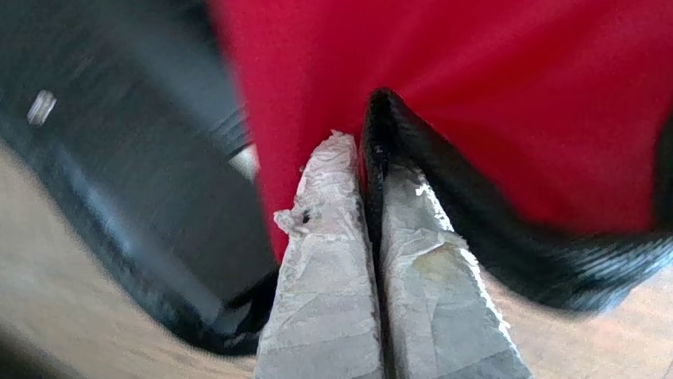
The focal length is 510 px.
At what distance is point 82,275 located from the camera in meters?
0.46

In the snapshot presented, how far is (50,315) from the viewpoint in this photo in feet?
1.60

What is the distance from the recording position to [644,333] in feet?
1.33

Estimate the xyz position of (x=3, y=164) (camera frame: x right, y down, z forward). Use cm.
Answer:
(-28.0, -2.1, 42.0)

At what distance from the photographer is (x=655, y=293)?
0.39 meters

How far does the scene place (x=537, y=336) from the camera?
0.42m

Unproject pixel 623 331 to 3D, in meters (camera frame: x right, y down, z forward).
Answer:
(0.224, 0.111, 0.407)

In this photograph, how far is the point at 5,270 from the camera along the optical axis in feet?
1.54

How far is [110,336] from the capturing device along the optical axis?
49.0cm

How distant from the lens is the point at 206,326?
250 mm

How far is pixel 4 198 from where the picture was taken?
0.43 meters
